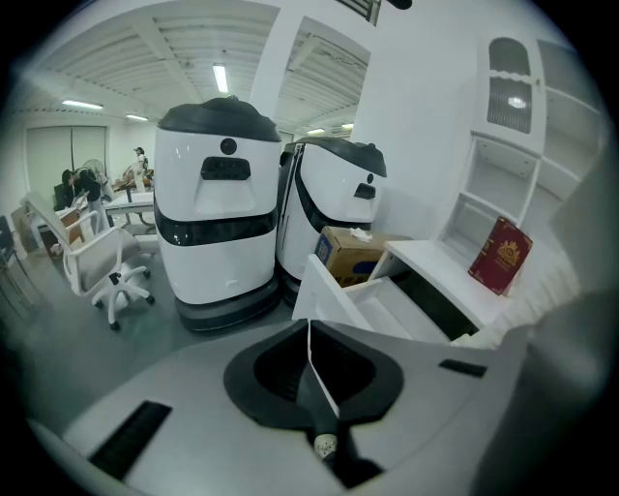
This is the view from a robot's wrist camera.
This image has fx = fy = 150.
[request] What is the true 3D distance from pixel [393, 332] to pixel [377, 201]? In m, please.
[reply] About 0.747 metres
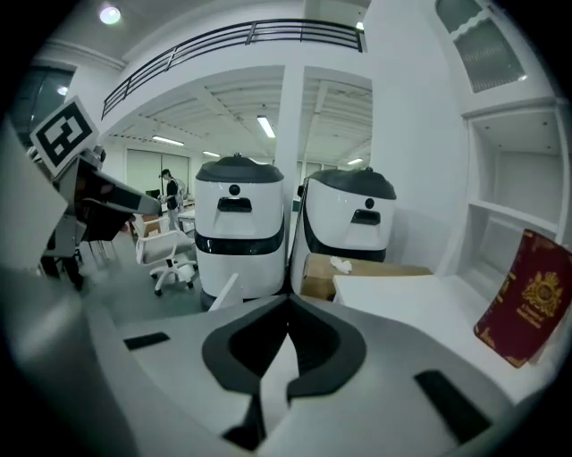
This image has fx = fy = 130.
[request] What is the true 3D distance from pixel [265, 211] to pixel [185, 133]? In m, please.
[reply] About 5.029 metres
